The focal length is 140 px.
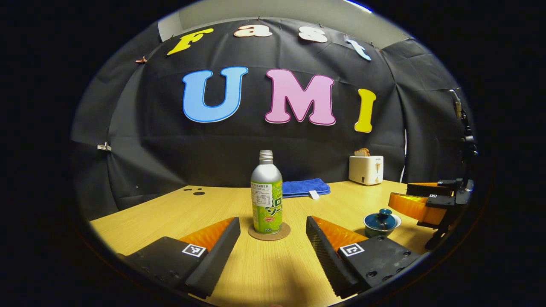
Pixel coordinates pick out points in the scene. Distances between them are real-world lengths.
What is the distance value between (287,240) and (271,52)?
84.0cm

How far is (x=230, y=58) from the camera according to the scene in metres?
0.492

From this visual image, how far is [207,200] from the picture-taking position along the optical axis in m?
0.455

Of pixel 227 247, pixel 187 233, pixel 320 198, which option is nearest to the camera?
pixel 227 247

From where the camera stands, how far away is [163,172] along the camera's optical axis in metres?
0.554

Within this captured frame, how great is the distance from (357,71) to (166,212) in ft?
3.842

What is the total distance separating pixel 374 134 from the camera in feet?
2.106

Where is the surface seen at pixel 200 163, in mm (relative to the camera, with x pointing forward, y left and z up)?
(590, 342, -41)

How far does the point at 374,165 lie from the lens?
1.724 feet

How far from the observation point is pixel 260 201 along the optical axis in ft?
0.771

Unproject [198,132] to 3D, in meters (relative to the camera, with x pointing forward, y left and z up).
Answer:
(0.545, 0.329, 0.117)

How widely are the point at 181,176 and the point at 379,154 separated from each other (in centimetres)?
112.9

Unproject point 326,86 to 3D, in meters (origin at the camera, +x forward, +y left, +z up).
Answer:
(0.558, -0.272, 0.388)

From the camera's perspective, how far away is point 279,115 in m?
0.571

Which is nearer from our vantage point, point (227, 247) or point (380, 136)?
point (227, 247)

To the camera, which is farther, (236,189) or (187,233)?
(236,189)

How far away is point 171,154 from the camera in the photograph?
547 mm

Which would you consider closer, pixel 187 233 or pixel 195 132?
pixel 187 233

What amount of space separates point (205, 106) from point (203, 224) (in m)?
0.516

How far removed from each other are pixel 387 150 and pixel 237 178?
88.7 cm

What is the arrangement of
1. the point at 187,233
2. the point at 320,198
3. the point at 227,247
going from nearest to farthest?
the point at 227,247 < the point at 187,233 < the point at 320,198

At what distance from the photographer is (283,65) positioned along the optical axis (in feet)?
1.731

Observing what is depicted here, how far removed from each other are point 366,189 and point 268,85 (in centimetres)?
70.3
